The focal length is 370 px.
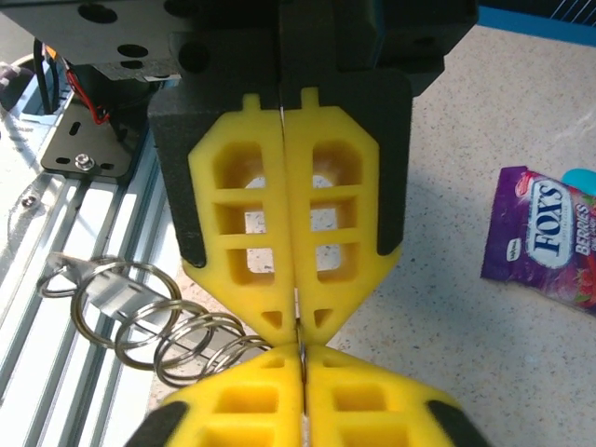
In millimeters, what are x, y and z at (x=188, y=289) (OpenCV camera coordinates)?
(-82, 46, 271)

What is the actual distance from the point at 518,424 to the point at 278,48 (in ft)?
1.000

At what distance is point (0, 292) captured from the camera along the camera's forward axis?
0.815ft

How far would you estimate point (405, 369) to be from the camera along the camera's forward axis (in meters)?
0.267

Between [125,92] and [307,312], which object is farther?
[125,92]

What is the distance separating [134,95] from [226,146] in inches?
11.54

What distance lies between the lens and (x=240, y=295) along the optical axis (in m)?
0.087

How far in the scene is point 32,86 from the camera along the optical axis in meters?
0.340

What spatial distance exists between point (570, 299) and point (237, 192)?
1.102 feet

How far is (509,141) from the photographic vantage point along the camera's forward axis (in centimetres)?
40.7

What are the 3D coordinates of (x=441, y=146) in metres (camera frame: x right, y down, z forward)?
(0.151, -0.085, 0.384)

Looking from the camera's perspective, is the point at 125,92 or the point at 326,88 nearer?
the point at 326,88

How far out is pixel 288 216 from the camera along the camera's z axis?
0.081m

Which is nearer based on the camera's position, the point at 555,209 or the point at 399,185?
the point at 399,185

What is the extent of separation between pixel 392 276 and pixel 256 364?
240 millimetres

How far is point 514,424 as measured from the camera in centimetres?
26.0

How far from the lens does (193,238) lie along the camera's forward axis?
0.270 ft

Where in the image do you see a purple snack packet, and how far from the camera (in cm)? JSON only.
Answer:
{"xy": [545, 237], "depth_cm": 31.3}
